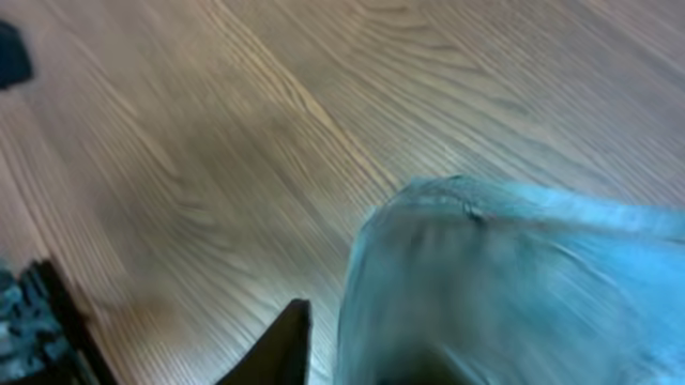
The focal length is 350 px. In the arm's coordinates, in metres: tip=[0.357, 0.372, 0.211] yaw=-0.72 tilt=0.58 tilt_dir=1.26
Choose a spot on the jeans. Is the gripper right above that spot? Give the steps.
Jeans: at (514, 266)
Going straight down, the gripper lands at: (403, 255)
Offset right in the picture ≈ 0.087 m
Offset up in the picture ≈ -0.007 m
Picture right, in the arm's axes = (cos(yaw), sin(yaw)) = (cos(-0.72), sin(-0.72)) = (0.752, -0.659)
Picture up, in the arm's axes = (-sin(yaw), cos(yaw)) = (0.659, 0.752)
Move = offset right × picture right + offset up × picture up = 0.087 × (0.752, -0.659) + (-0.007) × (0.659, 0.752) = (0.061, -0.063) m
Target = tip + move = (0.357, 0.372) + (0.061, -0.063) = (0.418, 0.309) m
Distance to move = √(0.061² + (-0.063)²) = 0.088 m
Lined up (within 0.02 m)? 0.088 ≥ 0.02, so no
